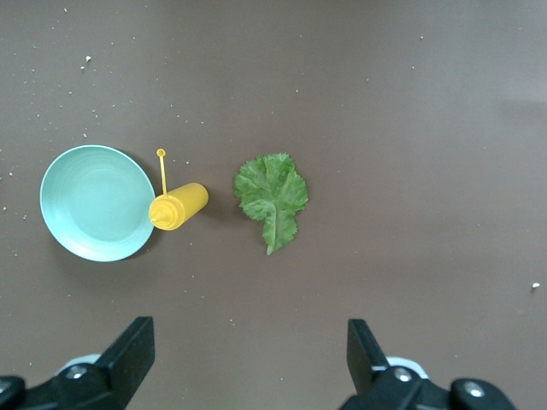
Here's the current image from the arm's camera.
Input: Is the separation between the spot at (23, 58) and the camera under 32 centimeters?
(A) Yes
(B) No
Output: B
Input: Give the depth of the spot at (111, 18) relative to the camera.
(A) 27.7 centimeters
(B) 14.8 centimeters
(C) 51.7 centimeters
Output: C
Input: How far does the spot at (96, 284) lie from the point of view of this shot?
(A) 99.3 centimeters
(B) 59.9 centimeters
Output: B
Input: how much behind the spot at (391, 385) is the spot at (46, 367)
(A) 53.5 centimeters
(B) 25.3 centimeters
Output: A
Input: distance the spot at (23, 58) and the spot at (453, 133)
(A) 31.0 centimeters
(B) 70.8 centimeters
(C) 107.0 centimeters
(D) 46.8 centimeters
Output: B
